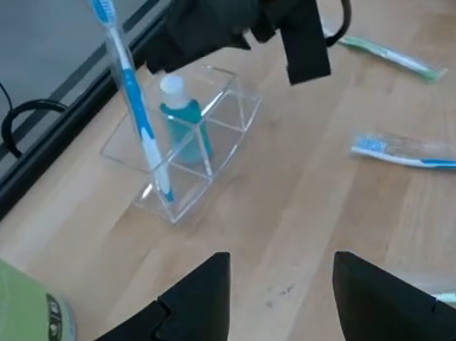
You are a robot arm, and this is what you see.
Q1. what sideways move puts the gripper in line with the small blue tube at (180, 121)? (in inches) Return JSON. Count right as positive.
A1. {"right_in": -2.5}

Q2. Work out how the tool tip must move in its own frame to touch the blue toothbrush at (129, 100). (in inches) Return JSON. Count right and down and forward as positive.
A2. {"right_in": -3.8, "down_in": -1.0, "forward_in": 7.7}

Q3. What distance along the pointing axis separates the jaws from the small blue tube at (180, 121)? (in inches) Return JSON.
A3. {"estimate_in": 8.9}

